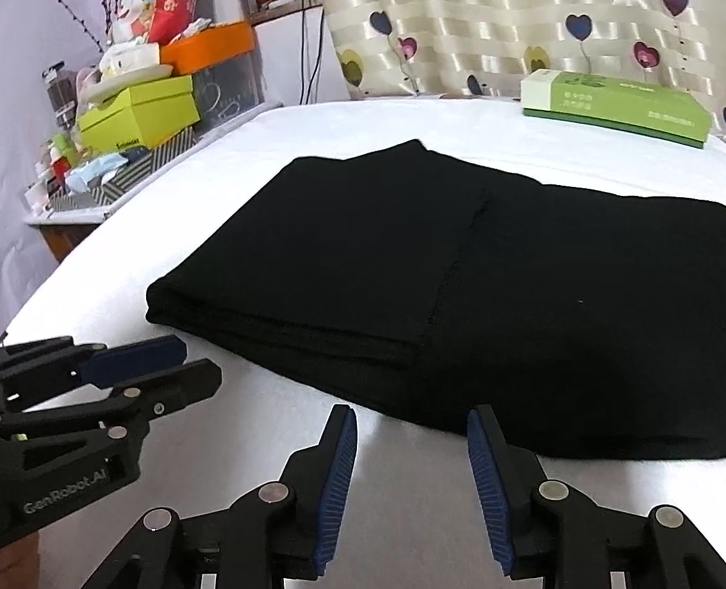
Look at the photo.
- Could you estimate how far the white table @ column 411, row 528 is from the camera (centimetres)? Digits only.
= 12
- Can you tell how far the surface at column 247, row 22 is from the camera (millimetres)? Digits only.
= 705
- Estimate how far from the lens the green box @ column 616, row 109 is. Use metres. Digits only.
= 0.35
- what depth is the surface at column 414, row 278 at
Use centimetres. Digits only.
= 21
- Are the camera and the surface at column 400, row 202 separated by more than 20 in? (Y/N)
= N
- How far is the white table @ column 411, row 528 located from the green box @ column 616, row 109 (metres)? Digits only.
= 0.47
